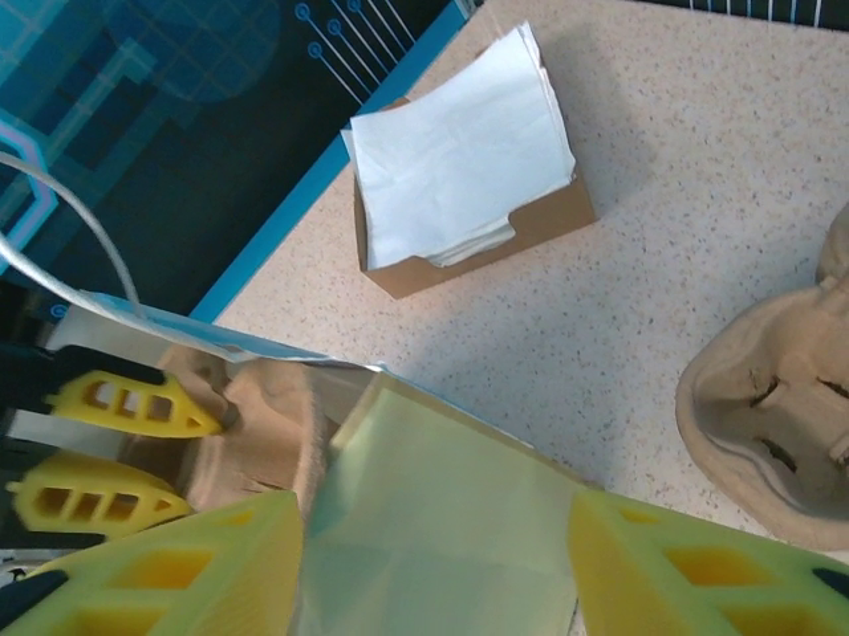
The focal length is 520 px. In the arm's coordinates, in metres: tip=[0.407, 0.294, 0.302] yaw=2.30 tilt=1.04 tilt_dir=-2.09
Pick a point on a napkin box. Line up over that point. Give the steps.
Napkin box: at (464, 159)
Going straight down, the gripper lands at: (662, 576)
Error right in the image ~ -0.093 m
Error up in the image ~ 0.354 m
Image right, in the arm's axes = (cos(yaw), sin(yaw)) = (cos(2.30), sin(2.30)) = (-0.666, 0.746)
Image up, in the arm's axes = (-sin(yaw), cos(yaw)) = (-0.746, -0.666)
Move = error right * image right + error up * image up = -0.093 * (-0.666, 0.746) + 0.354 * (-0.746, -0.666) = (-0.202, -0.305) m
Goal = tip + move = (0.407, 0.294) + (-0.202, -0.305) = (0.205, -0.011) m
Length of the move = sqrt((-0.202)**2 + (-0.305)**2) = 0.366 m
Lined up to begin with (within 0.02 m)? 0.366 >= 0.02, so no
